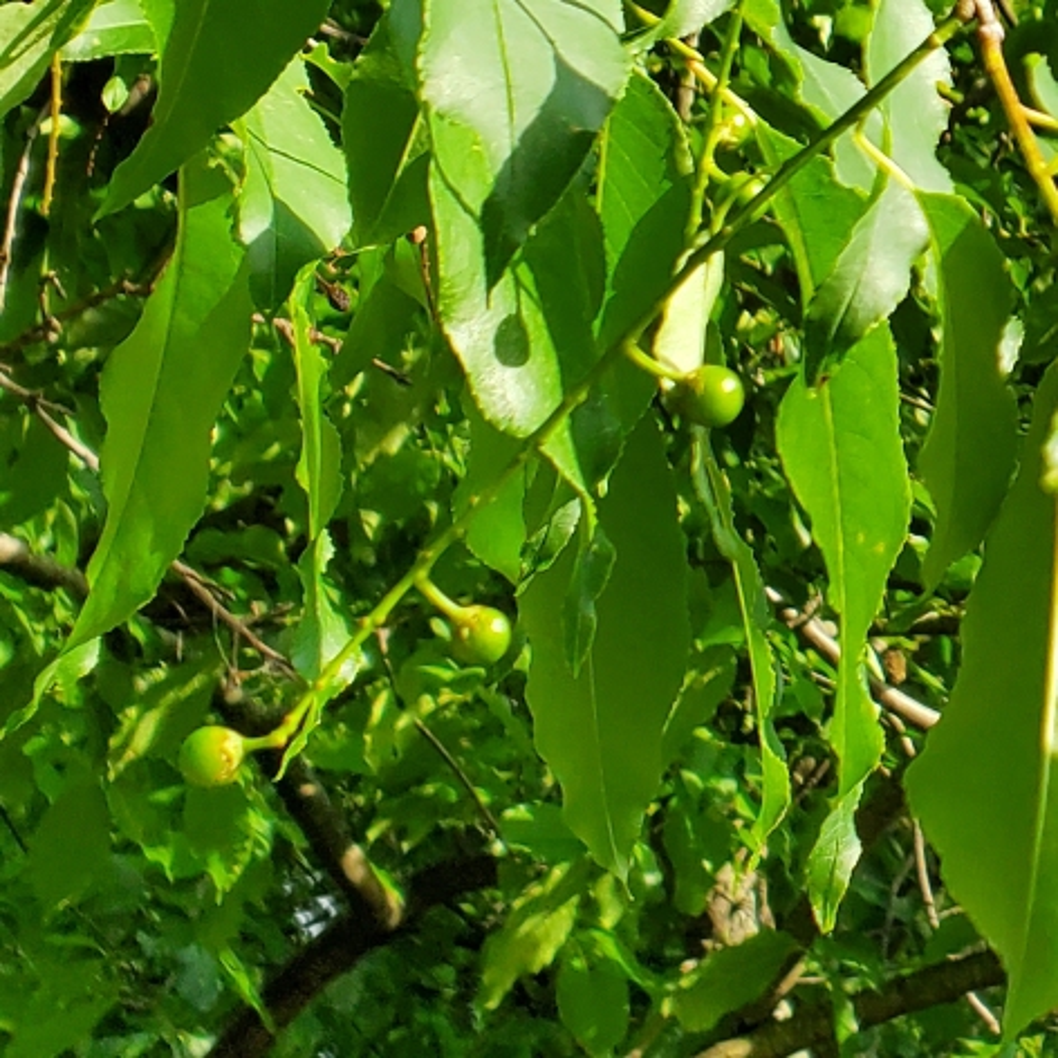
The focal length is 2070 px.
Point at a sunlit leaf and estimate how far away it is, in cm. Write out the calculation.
Position in the image: (619, 660)
Edges: (592, 852), (646, 422)
Size in pixels = sqrt((646 - 592)^2 + (852 - 422)^2) = 433 px
Actual size ≈ 5.4 cm
Distance = focal length * actual size / size in pixels = 2070 * 5.4 / 433 = 25.8 cm
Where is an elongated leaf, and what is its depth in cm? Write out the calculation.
Position in the image: (850, 545)
Edges: (828, 926), (855, 348)
Size in pixels = sqrt((855 - 828)^2 + (926 - 348)^2) = 579 px
Actual size ≈ 7.2 cm
Distance = focal length * actual size / size in pixels = 2070 * 7.2 / 579 = 25.7 cm
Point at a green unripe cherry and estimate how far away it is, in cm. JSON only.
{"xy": [211, 756], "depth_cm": 25.5}
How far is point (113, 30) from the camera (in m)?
0.29
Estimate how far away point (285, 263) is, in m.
0.24
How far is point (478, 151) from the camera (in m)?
0.19
